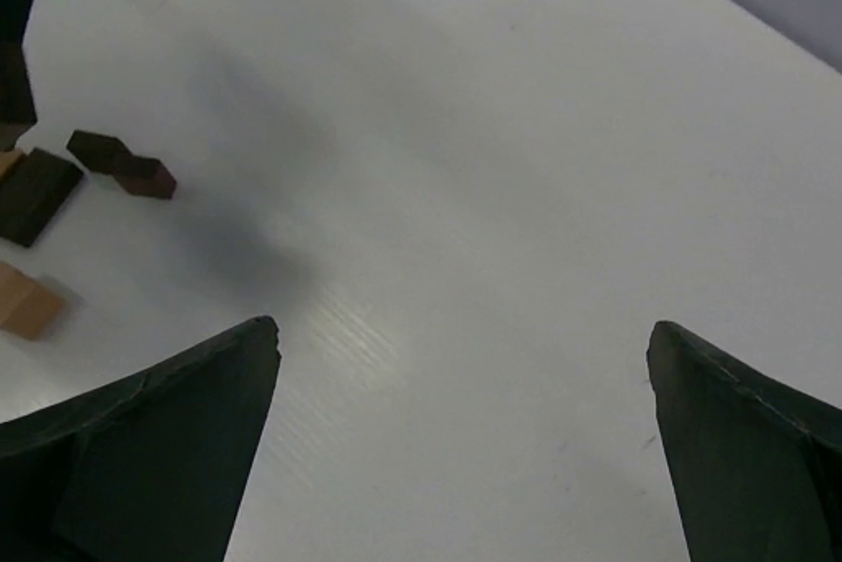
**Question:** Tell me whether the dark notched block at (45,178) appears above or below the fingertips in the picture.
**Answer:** above

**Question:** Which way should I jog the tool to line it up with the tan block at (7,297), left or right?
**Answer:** left

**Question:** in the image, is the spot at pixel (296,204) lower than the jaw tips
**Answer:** no

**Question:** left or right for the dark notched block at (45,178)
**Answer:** left

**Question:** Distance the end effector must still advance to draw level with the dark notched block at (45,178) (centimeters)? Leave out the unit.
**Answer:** 21.0

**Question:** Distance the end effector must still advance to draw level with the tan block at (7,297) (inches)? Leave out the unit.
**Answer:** 5.0

